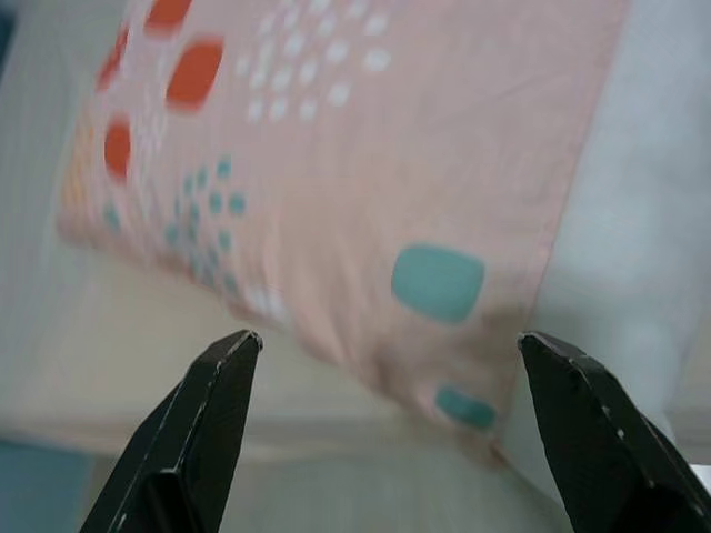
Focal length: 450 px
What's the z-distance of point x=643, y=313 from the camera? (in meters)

Point x=643, y=313 sits about 0.163 m away.

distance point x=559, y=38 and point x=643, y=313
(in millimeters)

Around 115 mm, point to point.

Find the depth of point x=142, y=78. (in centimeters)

Estimated at 34.8 cm.

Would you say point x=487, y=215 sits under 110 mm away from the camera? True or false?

False.

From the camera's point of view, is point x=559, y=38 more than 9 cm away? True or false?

True.

